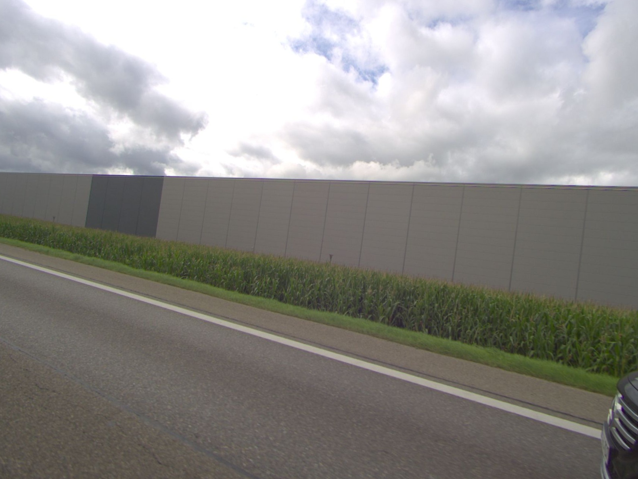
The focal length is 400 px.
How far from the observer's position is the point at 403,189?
197ft

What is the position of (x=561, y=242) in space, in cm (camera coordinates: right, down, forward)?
(2986, 37, 4786)

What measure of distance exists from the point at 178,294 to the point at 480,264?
49.8 m

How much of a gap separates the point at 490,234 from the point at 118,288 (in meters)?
51.1

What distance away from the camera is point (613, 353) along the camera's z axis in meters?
10.3

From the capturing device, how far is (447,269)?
181ft

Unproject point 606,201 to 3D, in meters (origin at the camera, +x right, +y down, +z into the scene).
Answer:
(33.99, -4.35, 45.80)

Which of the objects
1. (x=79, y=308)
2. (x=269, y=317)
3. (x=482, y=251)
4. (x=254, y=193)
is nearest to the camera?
(x=79, y=308)

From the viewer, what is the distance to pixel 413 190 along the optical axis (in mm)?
59038

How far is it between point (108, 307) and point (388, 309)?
8836 mm

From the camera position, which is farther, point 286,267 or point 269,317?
point 286,267

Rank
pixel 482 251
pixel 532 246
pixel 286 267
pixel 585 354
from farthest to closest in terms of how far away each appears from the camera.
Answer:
pixel 482 251 → pixel 532 246 → pixel 286 267 → pixel 585 354

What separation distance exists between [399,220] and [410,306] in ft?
155

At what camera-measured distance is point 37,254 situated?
1521 cm

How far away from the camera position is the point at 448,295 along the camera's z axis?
1370cm

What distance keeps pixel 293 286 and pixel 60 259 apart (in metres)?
8.47

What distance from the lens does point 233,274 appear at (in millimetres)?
18035

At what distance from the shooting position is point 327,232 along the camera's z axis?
218 feet

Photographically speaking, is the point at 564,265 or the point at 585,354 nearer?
the point at 585,354

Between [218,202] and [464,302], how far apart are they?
240ft

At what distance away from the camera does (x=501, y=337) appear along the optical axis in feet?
41.3

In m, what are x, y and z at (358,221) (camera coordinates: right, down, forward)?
(6.42, -2.82, 63.47)
